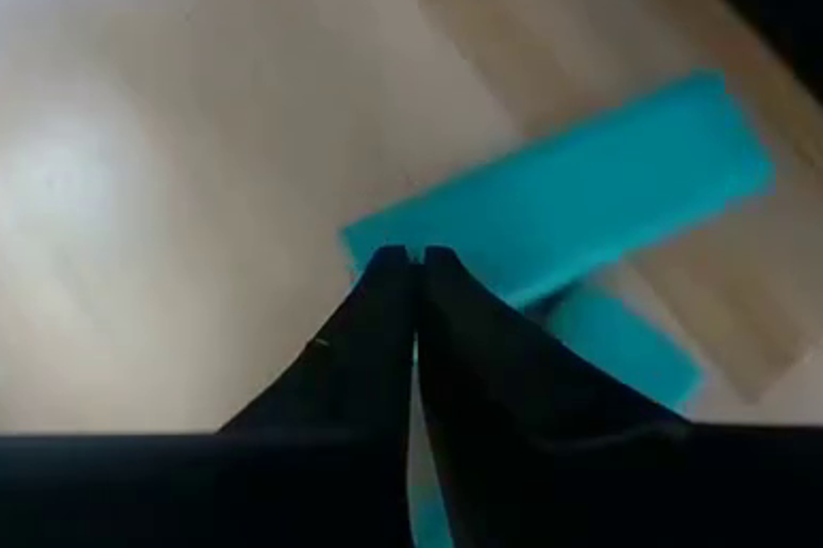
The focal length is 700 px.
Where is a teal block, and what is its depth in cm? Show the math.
Pixel: (651, 167)
Edge pixels: (531, 143), (589, 272)
Size in pixels = √((589 - 531)² + (272 - 143)²) = 141 px
Real size ≈ 2.6 cm
Distance from the camera = focal length × real size / size in pixels = 700 × 2.6 / 141 = 12.9 cm
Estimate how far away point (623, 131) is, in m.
0.13
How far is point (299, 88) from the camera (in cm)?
13.9
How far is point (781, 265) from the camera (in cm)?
13.3
